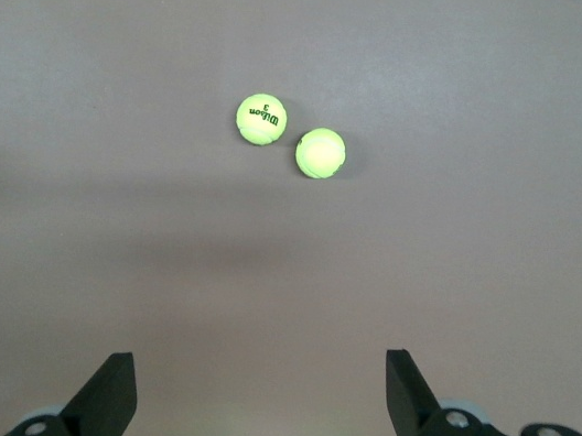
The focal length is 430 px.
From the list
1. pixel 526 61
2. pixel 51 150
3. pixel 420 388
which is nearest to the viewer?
pixel 420 388

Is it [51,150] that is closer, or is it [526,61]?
[526,61]

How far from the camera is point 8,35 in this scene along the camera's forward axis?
1.967 feet

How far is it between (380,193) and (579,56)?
32.6 cm

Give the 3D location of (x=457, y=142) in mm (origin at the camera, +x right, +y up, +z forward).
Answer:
(238, 108, 605)

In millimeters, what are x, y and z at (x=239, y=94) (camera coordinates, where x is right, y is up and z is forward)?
(-73, 178, 604)

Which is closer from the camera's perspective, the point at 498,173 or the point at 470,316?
the point at 498,173

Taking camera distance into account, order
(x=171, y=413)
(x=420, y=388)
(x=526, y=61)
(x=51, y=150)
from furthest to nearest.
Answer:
1. (x=171, y=413)
2. (x=51, y=150)
3. (x=526, y=61)
4. (x=420, y=388)

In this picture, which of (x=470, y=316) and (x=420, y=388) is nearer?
(x=420, y=388)

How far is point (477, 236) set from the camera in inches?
24.93

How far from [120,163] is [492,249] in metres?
0.57

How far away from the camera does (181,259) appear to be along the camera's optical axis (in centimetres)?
66.3

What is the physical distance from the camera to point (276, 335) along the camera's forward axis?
0.68 m

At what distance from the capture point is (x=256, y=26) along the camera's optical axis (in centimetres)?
58.3

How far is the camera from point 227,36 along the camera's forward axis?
1.927 ft

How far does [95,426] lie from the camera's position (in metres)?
0.12

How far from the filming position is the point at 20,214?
2.161 feet

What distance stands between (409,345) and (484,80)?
1.345ft

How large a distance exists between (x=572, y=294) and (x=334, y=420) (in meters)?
0.42

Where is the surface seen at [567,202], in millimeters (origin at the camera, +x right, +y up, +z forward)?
(402, 23, 616)

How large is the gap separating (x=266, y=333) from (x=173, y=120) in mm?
357

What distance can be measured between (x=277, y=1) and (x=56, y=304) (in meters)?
0.58

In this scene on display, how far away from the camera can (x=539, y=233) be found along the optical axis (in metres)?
0.63
